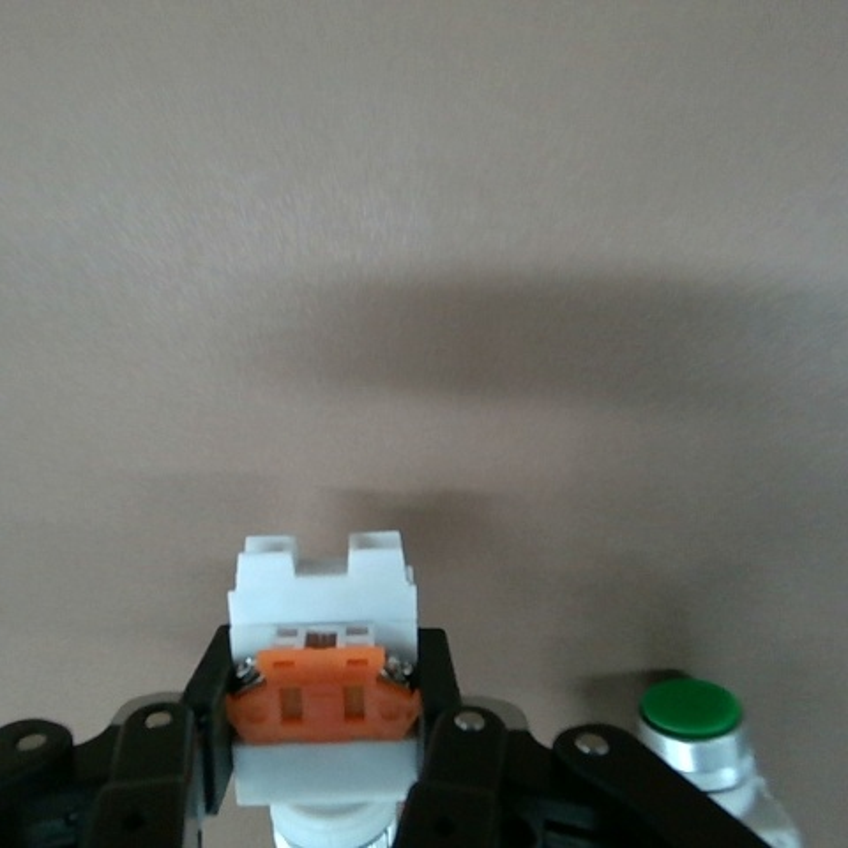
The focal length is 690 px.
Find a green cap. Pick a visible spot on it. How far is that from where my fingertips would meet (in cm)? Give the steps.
Where the fingertips would meet: at (330, 690), depth ≈ 16.4 cm
Green cap: at (682, 707), depth ≈ 18.3 cm
Forward = object depth − fingertip depth = 18.3 − 16.4 = 1.9 cm
Right of the fingertips ≈ 9.4 cm
Down from the fingertips ≈ 1.2 cm
Distance = √(forward² + right² + down²) = √(1.9² + 9.4² + 1.2²) = 9.7 cm
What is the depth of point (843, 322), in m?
0.173
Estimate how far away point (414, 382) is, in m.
0.187
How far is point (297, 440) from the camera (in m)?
0.193
